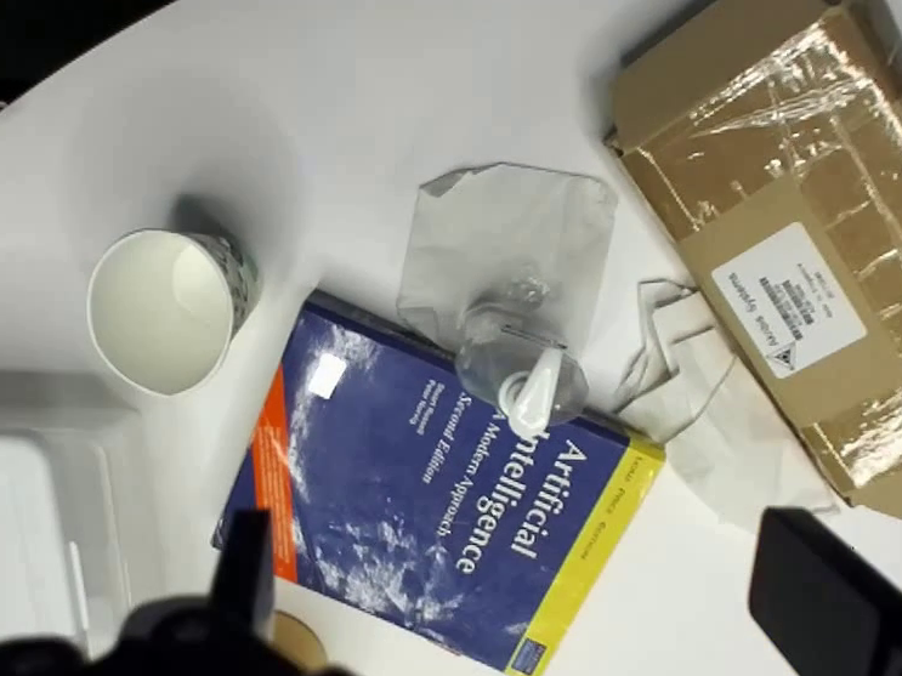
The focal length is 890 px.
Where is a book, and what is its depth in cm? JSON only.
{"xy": [447, 520], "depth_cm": 57.4}
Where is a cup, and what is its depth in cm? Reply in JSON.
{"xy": [176, 280], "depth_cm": 60.0}
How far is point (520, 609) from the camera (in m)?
0.588
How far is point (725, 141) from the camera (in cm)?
46.8
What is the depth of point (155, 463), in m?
0.638
